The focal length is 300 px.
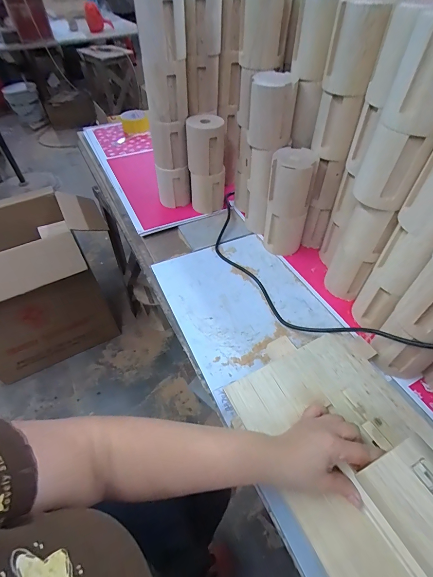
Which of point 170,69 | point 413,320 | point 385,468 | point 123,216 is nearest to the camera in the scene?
point 385,468

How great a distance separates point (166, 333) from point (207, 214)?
70.7cm

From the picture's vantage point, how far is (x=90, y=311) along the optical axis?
1.14 meters

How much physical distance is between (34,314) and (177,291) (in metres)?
0.67

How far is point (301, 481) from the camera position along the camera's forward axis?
0.31 meters

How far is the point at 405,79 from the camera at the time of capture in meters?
0.33

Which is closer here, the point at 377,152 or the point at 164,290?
the point at 377,152

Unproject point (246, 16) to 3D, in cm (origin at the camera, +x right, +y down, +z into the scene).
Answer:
(5.0, -45.6, 49.7)

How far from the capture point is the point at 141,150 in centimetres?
102.2

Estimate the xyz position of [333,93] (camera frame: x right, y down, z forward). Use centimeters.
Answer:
(18.0, -30.1, 45.7)

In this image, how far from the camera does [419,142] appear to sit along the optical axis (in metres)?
0.35

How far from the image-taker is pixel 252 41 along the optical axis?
519mm

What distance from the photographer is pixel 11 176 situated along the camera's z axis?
2.14m

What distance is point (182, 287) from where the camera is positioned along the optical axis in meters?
0.57

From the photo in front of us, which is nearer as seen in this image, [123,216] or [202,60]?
[202,60]

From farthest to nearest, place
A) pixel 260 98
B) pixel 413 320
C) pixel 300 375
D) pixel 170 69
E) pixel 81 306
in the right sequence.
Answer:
pixel 81 306
pixel 170 69
pixel 260 98
pixel 300 375
pixel 413 320

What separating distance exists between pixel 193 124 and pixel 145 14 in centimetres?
23.2

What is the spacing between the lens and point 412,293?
1.265 feet

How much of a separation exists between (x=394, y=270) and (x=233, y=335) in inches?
10.40

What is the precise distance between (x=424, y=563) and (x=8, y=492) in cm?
33.3

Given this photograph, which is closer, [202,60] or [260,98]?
[260,98]

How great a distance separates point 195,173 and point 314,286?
14.59 inches

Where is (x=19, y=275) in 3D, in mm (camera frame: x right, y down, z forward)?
(-557, -36, 837)
